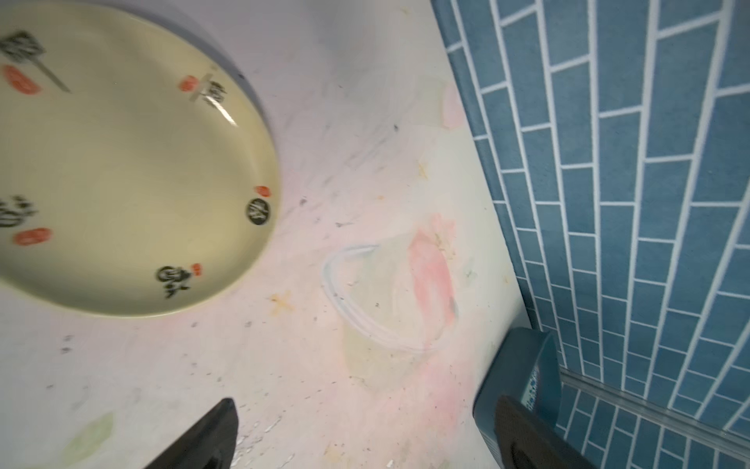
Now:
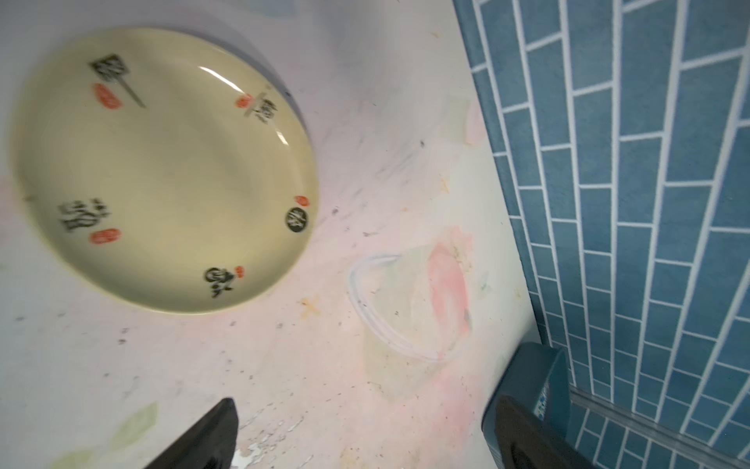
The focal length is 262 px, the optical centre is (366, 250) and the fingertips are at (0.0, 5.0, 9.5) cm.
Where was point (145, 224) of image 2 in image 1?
[79, 223]
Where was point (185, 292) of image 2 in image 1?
[133, 294]
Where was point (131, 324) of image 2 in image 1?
[74, 331]
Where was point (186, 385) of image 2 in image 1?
[145, 392]
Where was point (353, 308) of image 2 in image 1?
[329, 302]
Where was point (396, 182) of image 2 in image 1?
[370, 169]
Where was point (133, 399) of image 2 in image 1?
[85, 410]
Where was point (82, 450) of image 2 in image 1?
[31, 466]
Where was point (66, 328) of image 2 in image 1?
out of view
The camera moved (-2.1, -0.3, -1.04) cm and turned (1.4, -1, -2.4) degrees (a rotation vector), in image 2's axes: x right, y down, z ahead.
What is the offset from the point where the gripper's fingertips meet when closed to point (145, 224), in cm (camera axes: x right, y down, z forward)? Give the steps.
In image 1: (79, 223)
Lens distortion: small
Without the rotation = (79, 223) rotated by (-1.4, 1, 2.4) degrees = (91, 218)
Shift in x = 91 - 145 = -54 px
Pixels from centre = 91 - 366 = -275 px
Depth = (focal length * move right - pixels from centre * move ahead) / shift = (262 * (-2.1) - (-275) * (-1.04)) / (-54) = (-550.2 - 286) / (-54) = -836.2 / (-54) = 15.5 cm
Right of the camera = (x - centre x) * depth / focal length = (145 - 366) * 15.5 / 262 = -13.1 cm
Down from the camera = (y - centre y) * depth / focal length = (224 - 250) * 15.5 / 262 = -1.5 cm
Offset = (right, down, depth) - fingertips = (-13.1, -1.5, 15.5) - (0.0, 5.0, 9.5) = (-13.1, -6.5, 6.0) cm
Would closing now pinch that exact spot? no
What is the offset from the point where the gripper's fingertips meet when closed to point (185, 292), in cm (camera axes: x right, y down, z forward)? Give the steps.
In image 1: (133, 294)
Lens distortion: small
Without the rotation = (133, 294) rotated by (-1.4, 1, 2.4) degrees = (138, 290)
Shift in x = 138 - 185 = -47 px
Pixels from centre = 138 - 366 = -228 px
Depth = (focal length * move right - pixels from centre * move ahead) / shift = (262 * (-2.1) - (-228) * (-1.04)) / (-47) = (-550.2 - 237.12) / (-47) = -787.32 / (-47) = 16.8 cm
Right of the camera: about -11.6 cm
Down from the camera: about 2.4 cm
Offset = (right, down, depth) - fingertips = (-11.6, 2.4, 16.8) - (0.0, 5.0, 9.5) = (-11.6, -2.6, 7.3) cm
Would closing now pinch that exact spot? no
